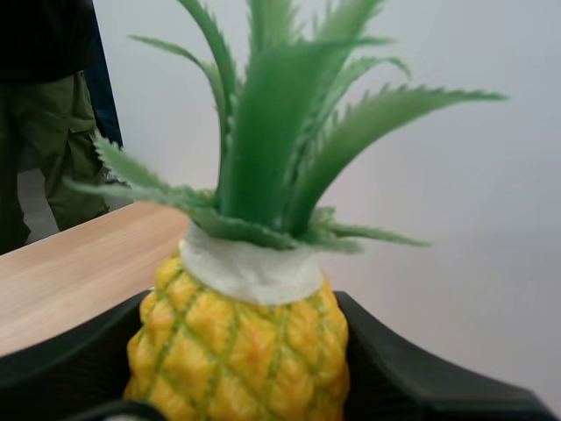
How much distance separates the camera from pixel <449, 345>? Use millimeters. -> The depth is 432 mm.
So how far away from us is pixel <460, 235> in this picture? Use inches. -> Its depth is about 14.2 in.
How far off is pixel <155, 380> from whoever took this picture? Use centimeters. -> I'd say 7.8 cm.
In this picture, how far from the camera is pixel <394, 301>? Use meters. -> Roughly 0.458 m from the viewpoint.
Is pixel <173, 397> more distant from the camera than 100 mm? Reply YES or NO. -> NO
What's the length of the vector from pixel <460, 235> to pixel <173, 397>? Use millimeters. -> It's about 357 mm.
